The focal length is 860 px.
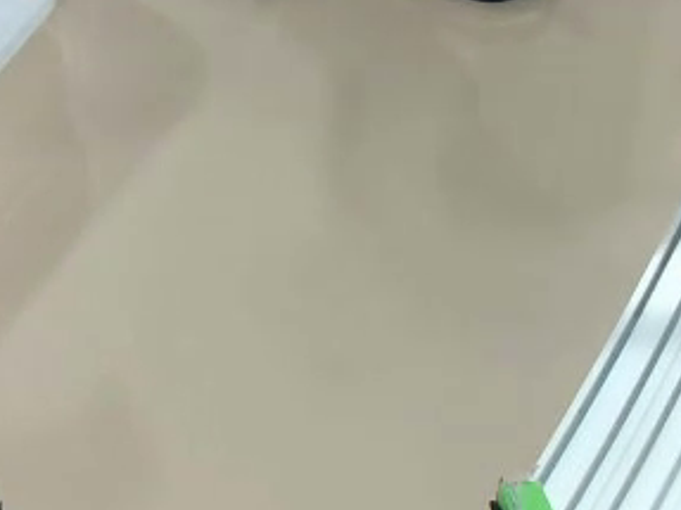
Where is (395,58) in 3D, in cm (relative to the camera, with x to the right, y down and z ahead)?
(3.5, -12.2, 52.6)

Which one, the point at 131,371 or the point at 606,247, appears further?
the point at 606,247

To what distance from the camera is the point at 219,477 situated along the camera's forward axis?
427 mm

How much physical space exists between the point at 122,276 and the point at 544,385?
24.0cm

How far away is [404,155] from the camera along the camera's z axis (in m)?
0.50

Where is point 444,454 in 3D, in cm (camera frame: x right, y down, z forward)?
(5.7, 10.5, 44.8)

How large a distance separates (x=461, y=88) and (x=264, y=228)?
0.508 ft

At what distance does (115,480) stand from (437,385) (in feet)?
0.58

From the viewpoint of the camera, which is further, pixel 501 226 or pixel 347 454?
pixel 501 226

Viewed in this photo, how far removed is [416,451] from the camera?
0.45m

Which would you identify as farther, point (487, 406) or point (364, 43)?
point (364, 43)

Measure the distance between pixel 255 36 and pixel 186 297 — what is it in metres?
0.17

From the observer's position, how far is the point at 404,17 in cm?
53.7

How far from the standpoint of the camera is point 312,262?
47.3cm

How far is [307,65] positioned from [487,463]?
0.26 metres

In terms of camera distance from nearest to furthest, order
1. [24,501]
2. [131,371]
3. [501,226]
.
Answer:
1. [24,501]
2. [131,371]
3. [501,226]

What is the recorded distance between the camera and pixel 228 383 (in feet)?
1.46

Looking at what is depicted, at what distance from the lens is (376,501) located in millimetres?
435

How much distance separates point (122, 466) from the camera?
422 mm

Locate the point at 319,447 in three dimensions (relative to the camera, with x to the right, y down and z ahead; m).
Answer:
(-0.010, 0.100, 0.440)

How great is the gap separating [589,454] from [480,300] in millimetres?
209

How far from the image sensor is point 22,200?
0.46m

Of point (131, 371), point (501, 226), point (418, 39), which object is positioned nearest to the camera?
point (131, 371)
